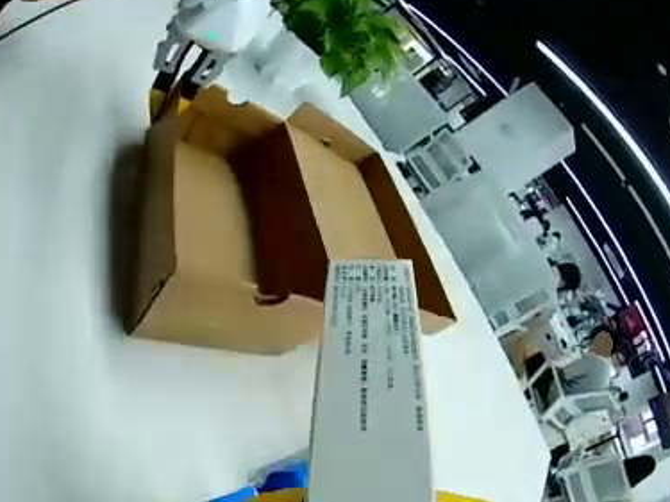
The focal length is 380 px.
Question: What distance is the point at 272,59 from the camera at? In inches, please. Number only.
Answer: 32.2

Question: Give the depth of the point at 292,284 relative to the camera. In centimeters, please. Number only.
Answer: 36.8

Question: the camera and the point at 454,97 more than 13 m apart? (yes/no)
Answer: no

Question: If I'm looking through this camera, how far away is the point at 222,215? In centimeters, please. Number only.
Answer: 42.2

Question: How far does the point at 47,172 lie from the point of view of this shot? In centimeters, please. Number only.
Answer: 27.2

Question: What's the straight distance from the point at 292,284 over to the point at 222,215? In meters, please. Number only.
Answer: 0.128

